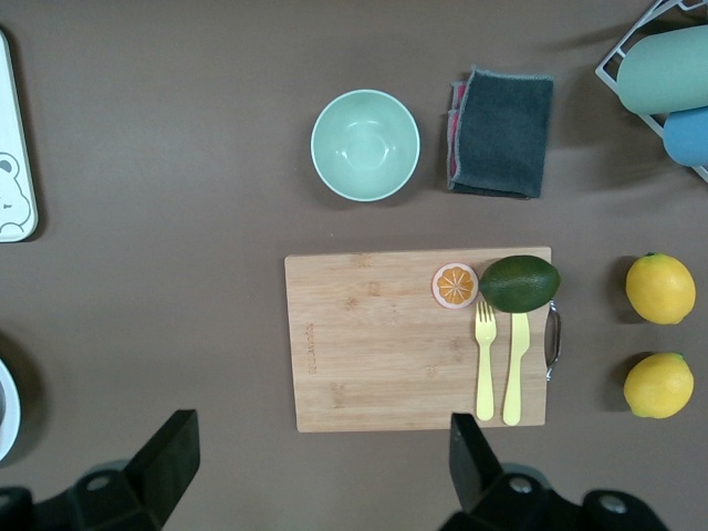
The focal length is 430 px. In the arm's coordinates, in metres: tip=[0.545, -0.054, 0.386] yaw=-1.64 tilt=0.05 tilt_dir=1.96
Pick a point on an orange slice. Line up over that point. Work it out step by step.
Orange slice: at (456, 284)
Where the gripper would land: (357, 274)
Offset right in the picture ≈ 0.121 m
Offset up in the picture ≈ -0.014 m
Picture right, in the arm's axes = (cos(yaw), sin(yaw)) = (cos(-1.64), sin(-1.64)) = (-0.069, -0.998)
Picture up, in the arm's axes = (-sin(yaw), cos(yaw)) = (0.998, -0.069)
Move = offset right × picture right + offset up × picture up = 0.121 × (-0.069, -0.998) + (-0.014) × (0.998, -0.069) = (-0.022, -0.120) m
Target = tip + move = (0.545, -0.054) + (-0.022, -0.120) = (0.523, -0.174) m
Length of the move = √((-0.022)² + (-0.120)²) = 0.122 m
Lined up before the move (within 0.02 m)? 0.122 ≥ 0.02, so no
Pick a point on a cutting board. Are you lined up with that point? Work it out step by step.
Cutting board: at (384, 358)
Where the gripper would land: (357, 274)
Offset right in the picture ≈ 0.033 m
Offset up in the picture ≈ -0.111 m
Picture right, in the arm's axes = (cos(yaw), sin(yaw)) = (cos(-1.64), sin(-1.64)) = (-0.069, -0.998)
Picture up, in the arm's axes = (-sin(yaw), cos(yaw)) = (0.998, -0.069)
Move = offset right × picture right + offset up × picture up = 0.033 × (-0.069, -0.998) + (-0.111) × (0.998, -0.069) = (-0.113, -0.025) m
Target = tip + move = (0.545, -0.054) + (-0.113, -0.025) = (0.432, -0.079) m
Length of the move = √((-0.113)² + (-0.025)²) = 0.116 m
Lined up (within 0.02 m)? 0.116 ≥ 0.02, so no
